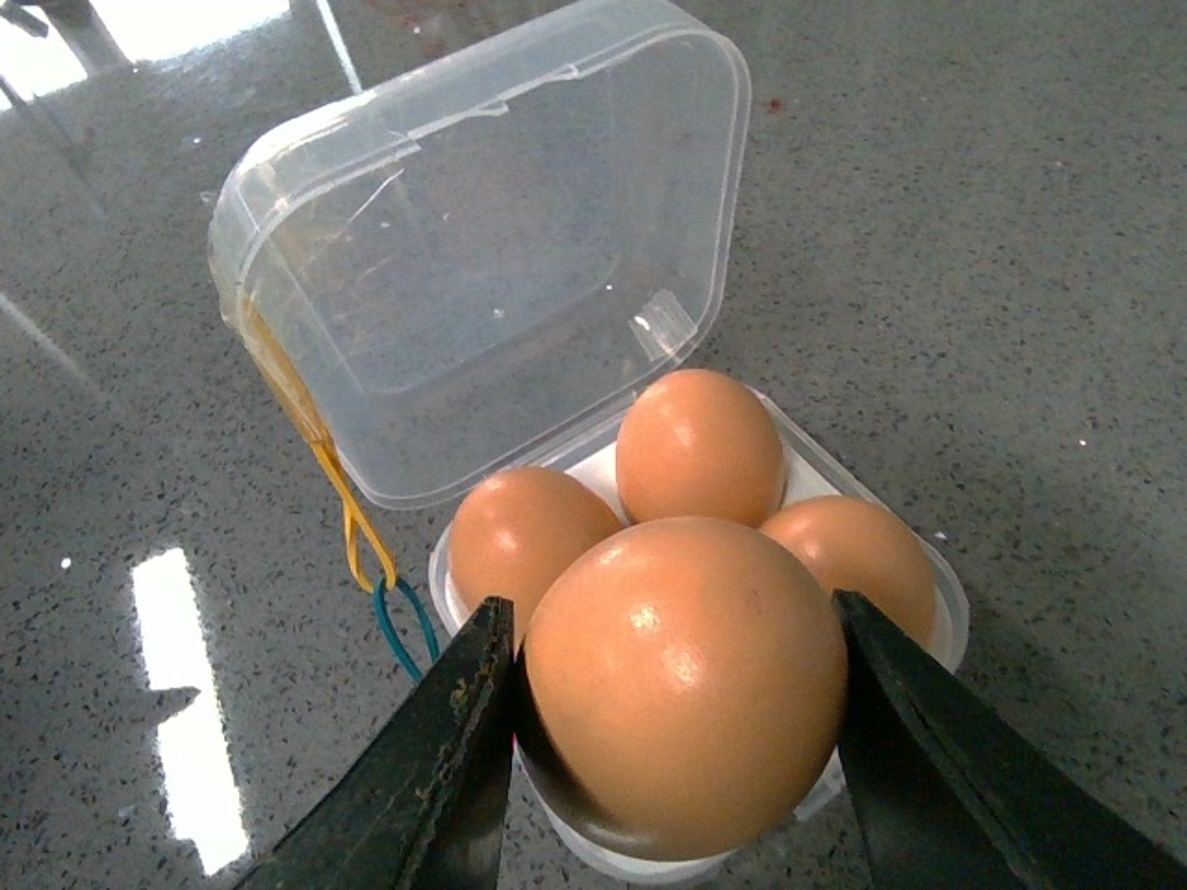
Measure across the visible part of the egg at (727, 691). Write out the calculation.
Physical size ≈ 3.8 cm
Endpoints: (520, 678), (843, 699)
Apparent size = sqrt((843 - 520)^2 + (699 - 678)^2) = 324 px
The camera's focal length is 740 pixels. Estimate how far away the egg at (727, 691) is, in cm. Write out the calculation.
Distance = focal length * physical size / apparent size = 740 * 3.8 / 324 = 8.7 cm
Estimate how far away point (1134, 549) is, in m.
0.19
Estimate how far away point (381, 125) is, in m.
0.11
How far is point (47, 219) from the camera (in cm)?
39.2
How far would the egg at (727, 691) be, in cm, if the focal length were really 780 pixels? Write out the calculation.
Distance = focal length * physical size / apparent size = 780 * 3.8 / 324 = 9.1 cm
